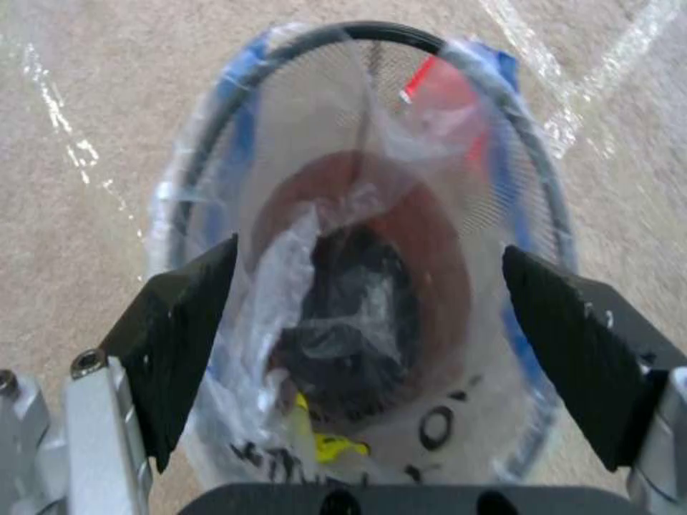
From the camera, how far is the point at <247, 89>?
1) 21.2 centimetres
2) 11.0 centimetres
1

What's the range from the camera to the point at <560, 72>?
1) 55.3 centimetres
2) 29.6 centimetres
1

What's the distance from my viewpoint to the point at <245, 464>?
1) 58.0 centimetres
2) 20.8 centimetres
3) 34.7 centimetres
2

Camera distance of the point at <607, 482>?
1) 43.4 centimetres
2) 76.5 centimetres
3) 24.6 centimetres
1

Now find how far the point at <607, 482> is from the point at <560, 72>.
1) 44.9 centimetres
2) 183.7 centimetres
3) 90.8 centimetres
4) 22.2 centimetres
1

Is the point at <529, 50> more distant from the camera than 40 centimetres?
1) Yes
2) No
1

